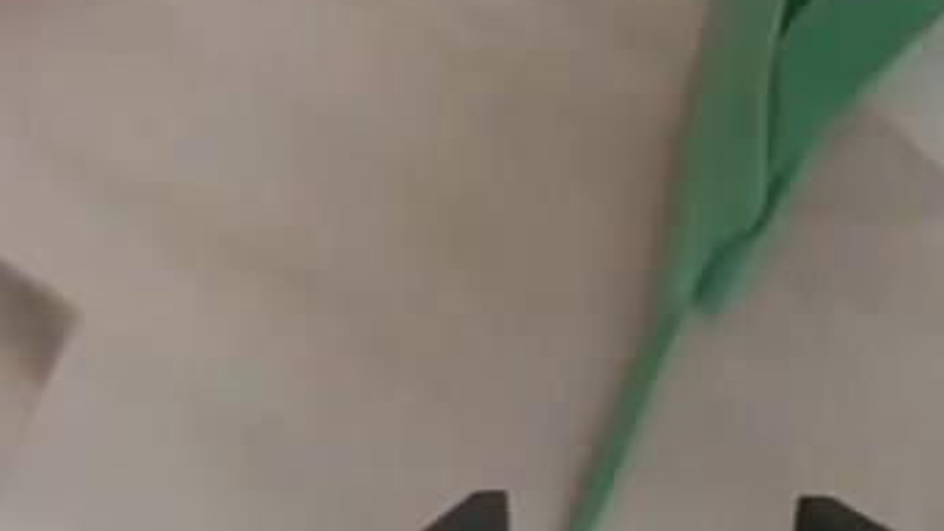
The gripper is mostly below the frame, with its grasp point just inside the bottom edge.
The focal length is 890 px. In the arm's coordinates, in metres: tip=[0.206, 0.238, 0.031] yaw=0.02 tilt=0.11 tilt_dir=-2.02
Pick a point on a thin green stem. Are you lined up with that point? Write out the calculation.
Thin green stem: pixel (606, 466)
Spot straight below the gripper: (653, 391)
Gap right in the image ≈ -0.007 m
Gap up in the image ≈ -0.014 m
Image right, in the arm's axes = (cos(yaw), sin(yaw)) = (cos(0.02), sin(0.02)) = (1.000, 0.020)
Image up, in the arm's axes = (-sin(yaw), cos(yaw)) = (-0.020, 1.000)
Move = gap right × image right + gap up × image up = -0.007 × (1.000, 0.020) + (-0.014) × (-0.020, 1.000) = (-0.007, -0.014) m
Target = tip + move = (0.206, 0.238) + (-0.007, -0.014) = (0.199, 0.224) m
Distance to move = √((-0.007)² + (-0.014)²) = 0.016 m
Lined up (within 0.02 m)? 0.016 < 0.02, so yes
